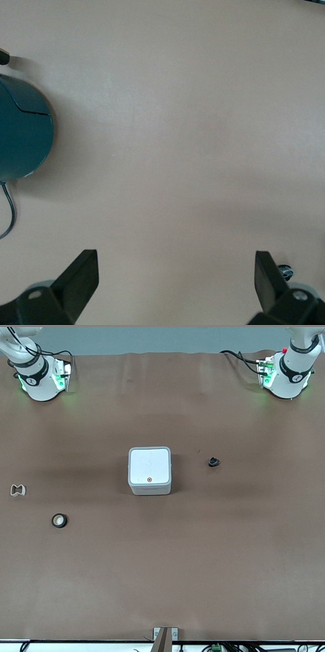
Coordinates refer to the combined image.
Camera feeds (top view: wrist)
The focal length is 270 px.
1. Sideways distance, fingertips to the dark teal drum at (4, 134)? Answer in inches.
Left by 12in.
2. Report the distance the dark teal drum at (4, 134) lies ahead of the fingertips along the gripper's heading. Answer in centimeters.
28cm.
